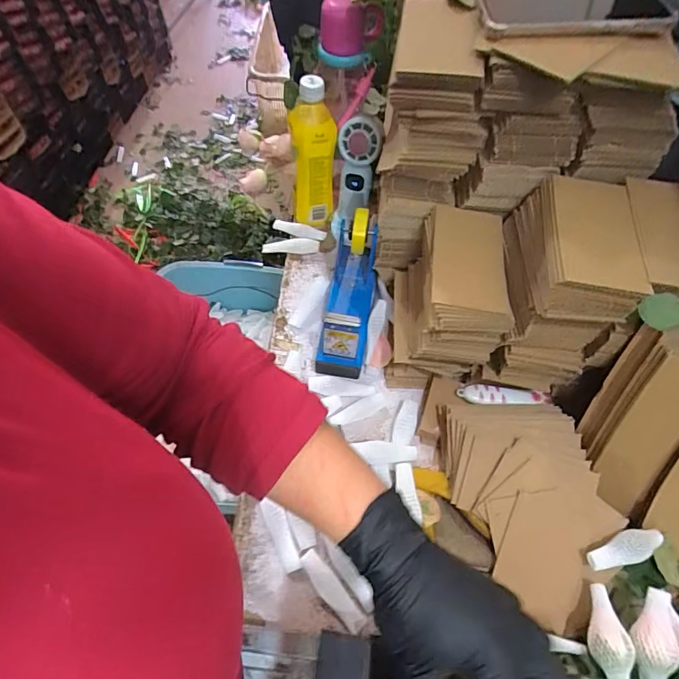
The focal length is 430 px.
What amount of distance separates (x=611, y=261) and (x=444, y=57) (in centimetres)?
30.2

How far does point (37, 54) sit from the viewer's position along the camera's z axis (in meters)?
1.520

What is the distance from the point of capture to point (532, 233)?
44.1 cm

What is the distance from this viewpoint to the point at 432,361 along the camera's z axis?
1.703 feet

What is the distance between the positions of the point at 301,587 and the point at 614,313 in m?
0.411

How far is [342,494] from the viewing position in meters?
0.264

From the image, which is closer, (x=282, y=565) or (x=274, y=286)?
(x=282, y=565)

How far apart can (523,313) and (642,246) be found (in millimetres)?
117

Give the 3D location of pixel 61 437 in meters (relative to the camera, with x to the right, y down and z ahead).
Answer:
(-0.098, 0.035, 0.153)

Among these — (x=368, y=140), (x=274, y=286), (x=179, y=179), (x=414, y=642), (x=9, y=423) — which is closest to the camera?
(x=9, y=423)

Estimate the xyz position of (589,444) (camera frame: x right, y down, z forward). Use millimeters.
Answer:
(278, 117, 484)

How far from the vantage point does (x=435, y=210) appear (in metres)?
0.518

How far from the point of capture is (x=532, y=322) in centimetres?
43.6

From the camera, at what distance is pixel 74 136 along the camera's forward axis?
192.5 centimetres

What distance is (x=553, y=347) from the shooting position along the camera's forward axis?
47.1 cm

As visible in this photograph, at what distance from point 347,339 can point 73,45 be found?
71.20 inches

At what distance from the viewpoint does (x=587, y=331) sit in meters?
0.449

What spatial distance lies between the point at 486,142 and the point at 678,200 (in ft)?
0.646

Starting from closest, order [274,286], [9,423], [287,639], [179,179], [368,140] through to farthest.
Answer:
[9,423] → [287,639] → [368,140] → [274,286] → [179,179]

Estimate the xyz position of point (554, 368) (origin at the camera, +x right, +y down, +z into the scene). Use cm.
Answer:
(24.0, 3.3, 48.6)

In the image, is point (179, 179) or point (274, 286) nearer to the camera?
point (274, 286)

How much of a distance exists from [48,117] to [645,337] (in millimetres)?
2218

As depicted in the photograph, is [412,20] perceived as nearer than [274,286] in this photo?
Yes
